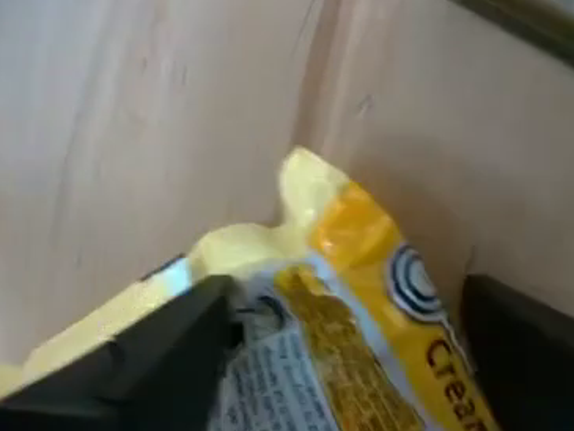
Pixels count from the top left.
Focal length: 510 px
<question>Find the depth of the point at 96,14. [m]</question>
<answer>0.115 m</answer>
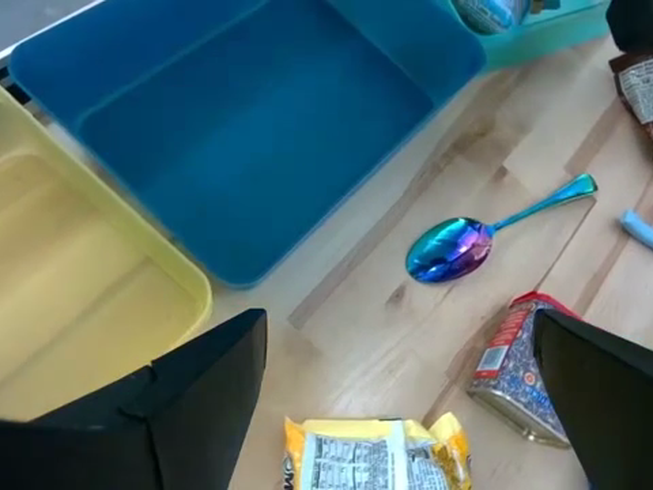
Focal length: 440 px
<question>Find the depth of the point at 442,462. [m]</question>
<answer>0.260 m</answer>
